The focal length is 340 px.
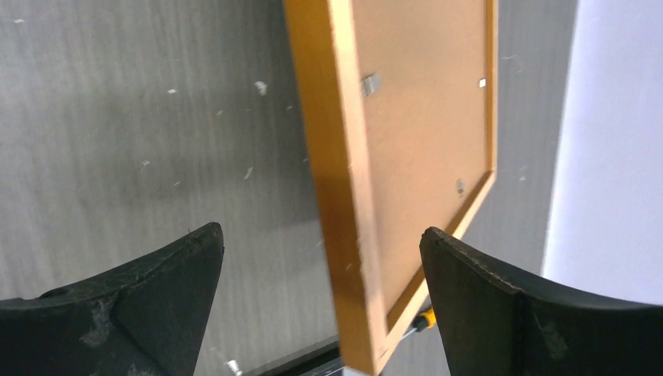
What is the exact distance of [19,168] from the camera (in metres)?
0.184

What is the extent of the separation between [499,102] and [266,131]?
0.323 meters

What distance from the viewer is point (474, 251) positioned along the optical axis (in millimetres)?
111

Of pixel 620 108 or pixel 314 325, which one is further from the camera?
pixel 620 108

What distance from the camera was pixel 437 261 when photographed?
0.415 ft

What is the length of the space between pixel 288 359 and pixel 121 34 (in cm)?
28.6

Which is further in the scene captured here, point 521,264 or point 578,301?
point 521,264

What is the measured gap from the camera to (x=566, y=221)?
57.4cm

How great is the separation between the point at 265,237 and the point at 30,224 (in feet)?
0.485

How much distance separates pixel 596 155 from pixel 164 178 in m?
0.614

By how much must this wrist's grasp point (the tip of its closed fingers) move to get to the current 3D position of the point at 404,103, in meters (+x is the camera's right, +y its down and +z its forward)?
(0.049, -0.071, 0.051)

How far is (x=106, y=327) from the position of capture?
0.233 ft

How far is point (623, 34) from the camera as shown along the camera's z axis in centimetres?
48.0

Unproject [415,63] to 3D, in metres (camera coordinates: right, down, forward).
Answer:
(0.056, -0.081, 0.212)

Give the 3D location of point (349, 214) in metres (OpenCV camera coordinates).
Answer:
(0.009, 0.009, 0.140)

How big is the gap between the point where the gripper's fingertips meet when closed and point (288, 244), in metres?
0.146

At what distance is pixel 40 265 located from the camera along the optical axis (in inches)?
7.75

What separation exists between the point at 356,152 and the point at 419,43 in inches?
4.84

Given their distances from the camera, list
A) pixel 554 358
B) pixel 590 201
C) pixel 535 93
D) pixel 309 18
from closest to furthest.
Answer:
pixel 554 358 → pixel 309 18 → pixel 535 93 → pixel 590 201

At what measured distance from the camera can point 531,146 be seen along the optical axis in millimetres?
493

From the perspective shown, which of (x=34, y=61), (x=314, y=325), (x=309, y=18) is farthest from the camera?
(x=314, y=325)

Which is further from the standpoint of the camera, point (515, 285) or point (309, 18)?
point (309, 18)

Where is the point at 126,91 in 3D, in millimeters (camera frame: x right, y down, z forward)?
(-123, -62, 205)

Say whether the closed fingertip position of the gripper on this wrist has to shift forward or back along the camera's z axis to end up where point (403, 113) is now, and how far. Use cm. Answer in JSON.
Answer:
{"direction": "forward", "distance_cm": 5.0}

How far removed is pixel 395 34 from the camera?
0.188 meters

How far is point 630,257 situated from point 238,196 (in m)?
0.597

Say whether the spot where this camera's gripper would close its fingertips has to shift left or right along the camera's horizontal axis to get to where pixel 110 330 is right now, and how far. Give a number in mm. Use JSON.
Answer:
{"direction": "left", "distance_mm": 44}
